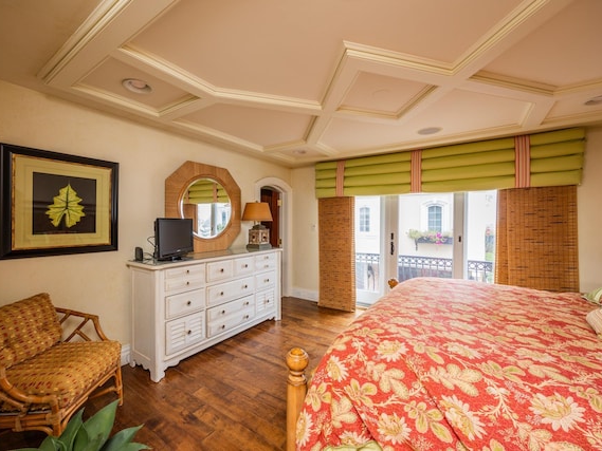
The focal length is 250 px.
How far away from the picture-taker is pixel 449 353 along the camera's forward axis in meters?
1.17

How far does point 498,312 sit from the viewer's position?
174 cm

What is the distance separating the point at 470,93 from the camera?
209 cm

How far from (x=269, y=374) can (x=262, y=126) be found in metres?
2.50

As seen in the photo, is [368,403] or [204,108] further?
[204,108]

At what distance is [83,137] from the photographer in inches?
83.8

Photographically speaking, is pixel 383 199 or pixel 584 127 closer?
pixel 584 127

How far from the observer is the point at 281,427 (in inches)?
66.4

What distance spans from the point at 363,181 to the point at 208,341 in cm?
300

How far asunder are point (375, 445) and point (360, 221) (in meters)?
3.47

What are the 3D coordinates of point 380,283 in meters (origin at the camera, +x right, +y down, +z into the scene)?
(1.25, 0.93, 4.08)

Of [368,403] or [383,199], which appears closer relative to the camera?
[368,403]

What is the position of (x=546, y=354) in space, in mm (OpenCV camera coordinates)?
(1104, 583, 1187)

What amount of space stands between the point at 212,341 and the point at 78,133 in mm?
2334

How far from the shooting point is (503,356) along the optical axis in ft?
3.80

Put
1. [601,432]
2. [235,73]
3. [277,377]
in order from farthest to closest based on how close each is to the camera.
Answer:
1. [277,377]
2. [235,73]
3. [601,432]

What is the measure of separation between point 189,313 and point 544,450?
8.05ft

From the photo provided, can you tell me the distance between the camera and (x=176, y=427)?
166 centimetres

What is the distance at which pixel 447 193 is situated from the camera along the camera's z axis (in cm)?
355

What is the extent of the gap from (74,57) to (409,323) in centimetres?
254

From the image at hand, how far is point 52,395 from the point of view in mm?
1310

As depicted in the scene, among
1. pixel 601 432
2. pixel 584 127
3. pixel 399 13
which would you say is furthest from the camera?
pixel 584 127

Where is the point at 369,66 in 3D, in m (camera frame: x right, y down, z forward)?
(0.44, -1.03, 1.65)
